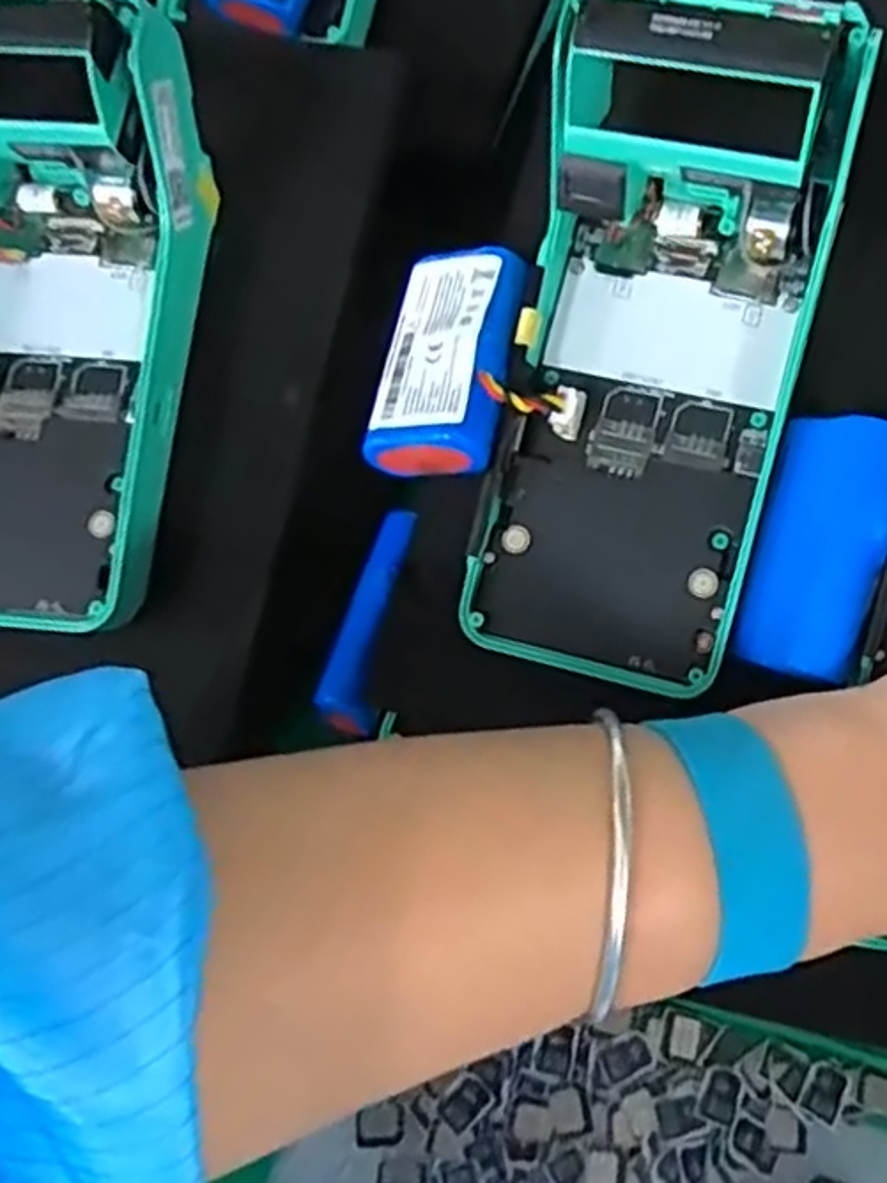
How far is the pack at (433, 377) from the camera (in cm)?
28.0
